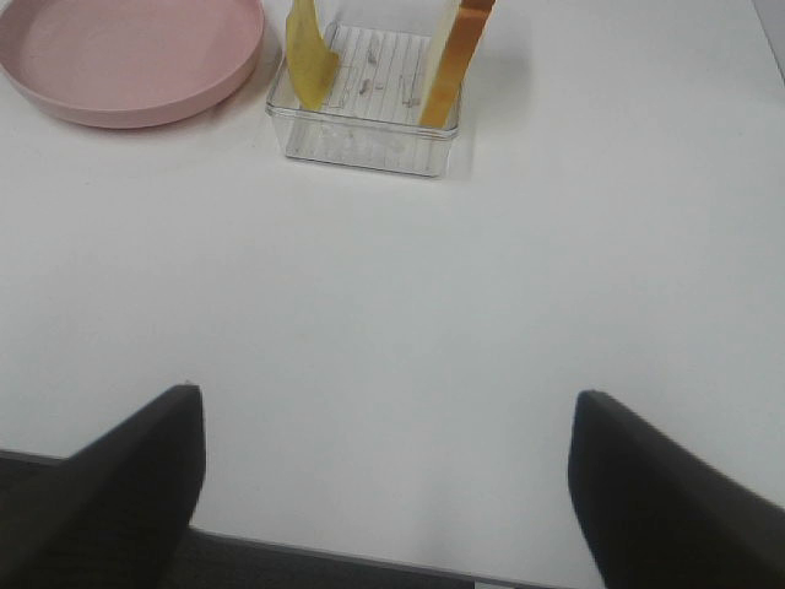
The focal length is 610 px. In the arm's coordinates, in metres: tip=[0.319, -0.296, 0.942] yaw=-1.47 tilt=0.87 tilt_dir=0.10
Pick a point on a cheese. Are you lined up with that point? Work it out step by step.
Cheese: pixel (454, 43)
Spot straight below the gripper: (383, 542)
Gap right in the picture ≈ 0.046 m
Gap up in the picture ≈ 0.297 m
Picture right, in the arm's axes = (cos(yaw), sin(yaw)) = (cos(-1.47), sin(-1.47)) = (0.101, -0.995)
Picture up, in the arm's axes = (-sin(yaw), cos(yaw)) = (0.995, 0.101)
Move = gap right · picture right + gap up · picture up = 0.046 · (0.101, -0.995) + 0.297 · (0.995, 0.101) = (0.300, -0.016) m
New position = tip + move = (0.319, -0.296) + (0.300, -0.016) = (0.619, -0.312) m
Length of the move = √(0.300² + (-0.016)²) = 0.300 m
Lined up (within 0.02 m)? 0.300 ≥ 0.02, so no
